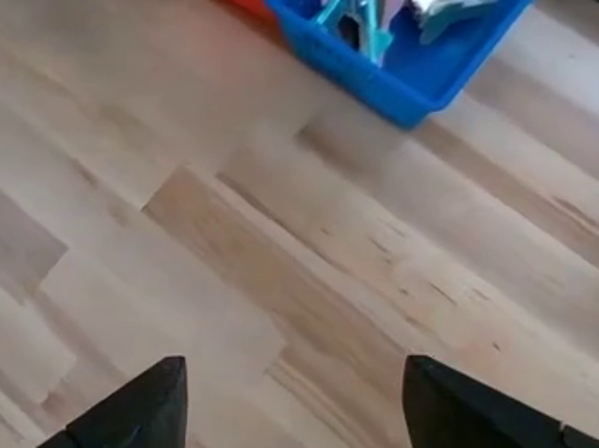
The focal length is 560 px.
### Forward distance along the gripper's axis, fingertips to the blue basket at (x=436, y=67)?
approx. 26.3 cm

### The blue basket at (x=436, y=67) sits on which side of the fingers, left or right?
right

